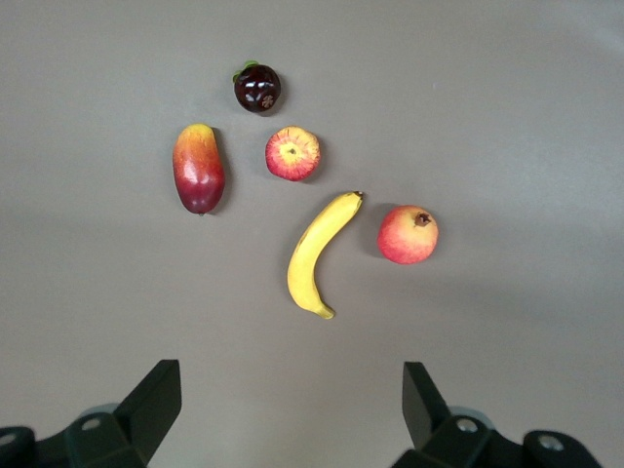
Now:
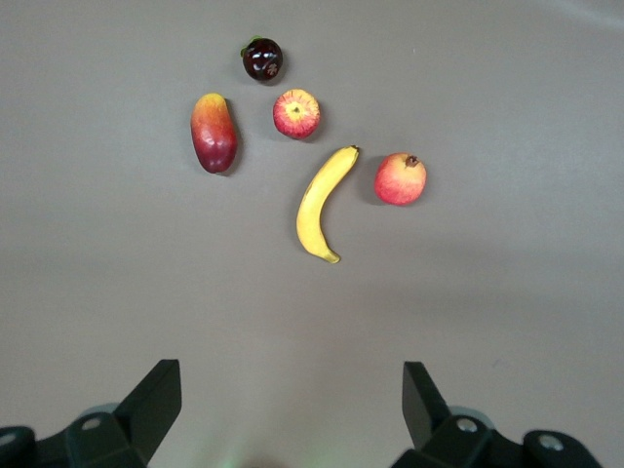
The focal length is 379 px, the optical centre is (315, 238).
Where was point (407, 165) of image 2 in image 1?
[416, 224]
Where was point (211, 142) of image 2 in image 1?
[194, 181]
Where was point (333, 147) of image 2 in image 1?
[334, 191]
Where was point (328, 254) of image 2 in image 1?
[321, 310]
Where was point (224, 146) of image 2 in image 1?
[209, 185]
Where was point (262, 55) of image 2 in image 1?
[257, 84]
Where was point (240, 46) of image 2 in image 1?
[233, 70]
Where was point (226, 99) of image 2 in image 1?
[215, 130]
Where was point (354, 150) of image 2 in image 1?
[357, 198]
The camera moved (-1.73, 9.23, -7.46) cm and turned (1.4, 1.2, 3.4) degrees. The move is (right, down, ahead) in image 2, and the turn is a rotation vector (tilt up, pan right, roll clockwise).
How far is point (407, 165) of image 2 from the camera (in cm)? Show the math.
In image 1: (416, 224)
Lens distortion: small
Without the rotation = (416, 224) rotated by (-1.4, -1.2, -3.4) degrees = (407, 228)
Parallax in y = 228 - 165 = 63 px
Pixels from centre = 228 - 238 = -10 px
Depth = (focal length * move down - pixels from centre * move ahead) / parallax = (379 * 9.23 - (-10) * (-7.46)) / 63 = (3498.17 - 74.6) / 63 = 3423.57 / 63 = 54.3 cm
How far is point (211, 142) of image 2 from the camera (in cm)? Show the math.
In image 1: (194, 181)
Lens distortion: small
Without the rotation = (194, 181) rotated by (-1.4, -1.2, -3.4) degrees = (183, 198)
Parallax in y = 198 - 142 = 56 px
Pixels from centre = 198 - 238 = -40 px
Depth = (focal length * move down - pixels from centre * move ahead) / parallax = (379 * 9.23 - (-40) * (-7.46)) / 56 = (3498.17 - 298.4) / 56 = 3199.77 / 56 = 57.1 cm
